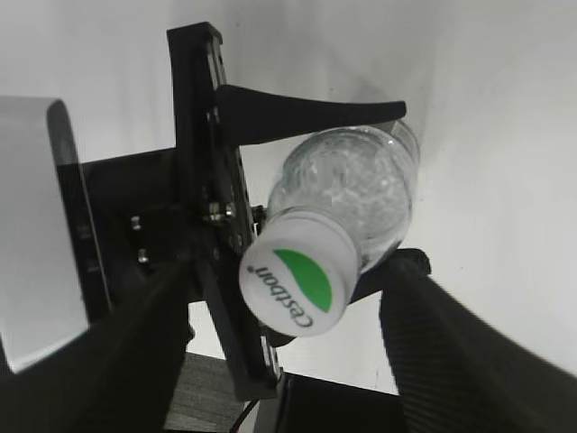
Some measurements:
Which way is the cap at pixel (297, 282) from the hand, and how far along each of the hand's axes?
0.3 cm to the right, 0.6 cm up, 0.3 cm back
